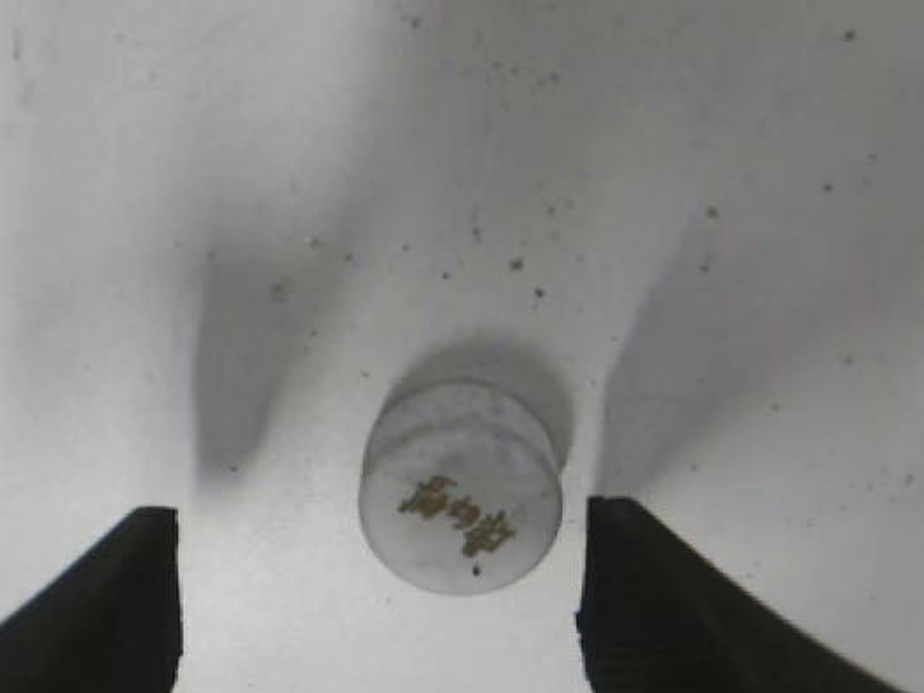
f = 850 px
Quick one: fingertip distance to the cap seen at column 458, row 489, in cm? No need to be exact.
~2 cm
